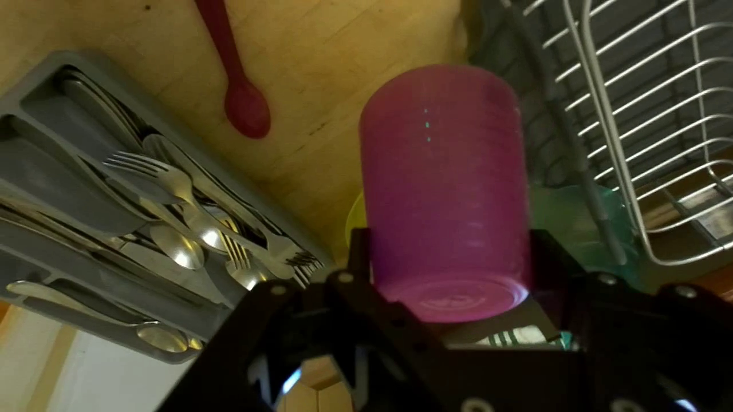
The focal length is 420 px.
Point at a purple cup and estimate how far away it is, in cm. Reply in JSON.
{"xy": [444, 172], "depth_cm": 14.2}
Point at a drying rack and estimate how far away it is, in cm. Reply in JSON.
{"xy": [607, 109], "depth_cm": 23.4}
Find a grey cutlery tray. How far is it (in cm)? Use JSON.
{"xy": [171, 129], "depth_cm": 29.1}
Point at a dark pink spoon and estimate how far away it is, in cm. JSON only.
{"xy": [247, 109], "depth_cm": 32.8}
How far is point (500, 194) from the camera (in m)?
0.14
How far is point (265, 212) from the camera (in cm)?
35.8
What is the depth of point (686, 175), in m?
0.39
